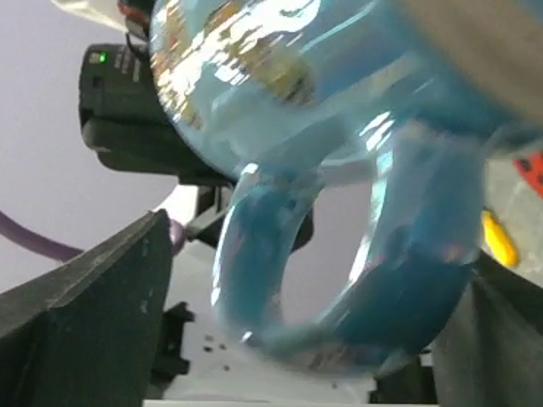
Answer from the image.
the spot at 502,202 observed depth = 26.7 inches
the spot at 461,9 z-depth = 3.1 inches
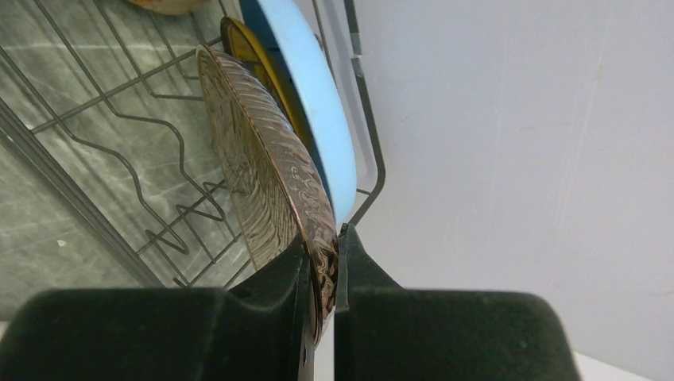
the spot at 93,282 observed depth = 10.3 inches
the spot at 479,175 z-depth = 14.0 inches
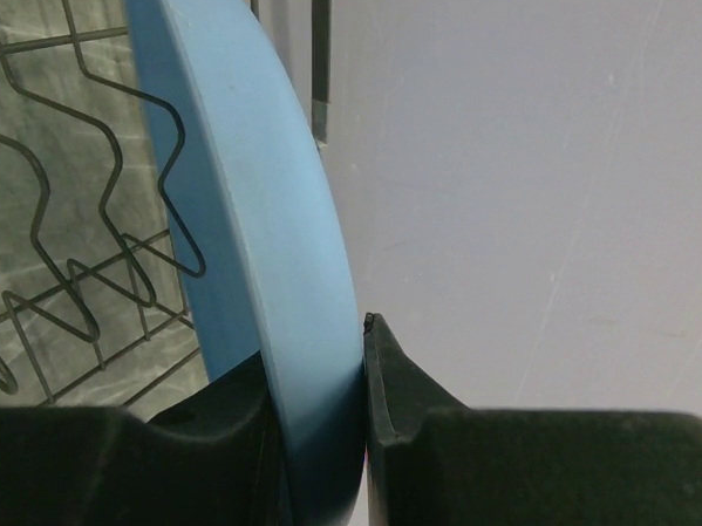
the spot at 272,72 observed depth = 3.6 inches
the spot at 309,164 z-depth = 3.6 inches
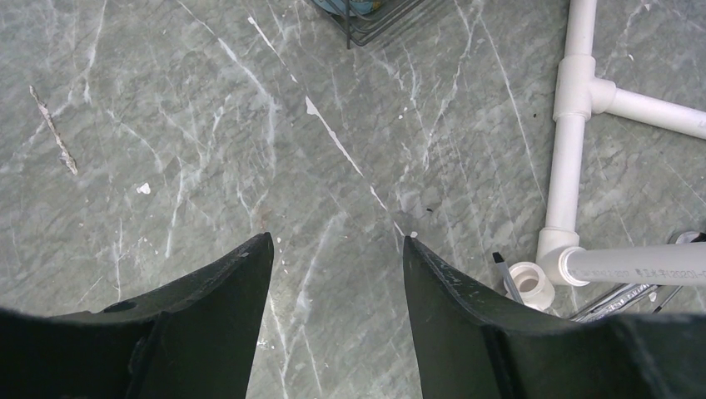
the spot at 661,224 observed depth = 14.4 inches
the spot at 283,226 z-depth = 13.3 inches
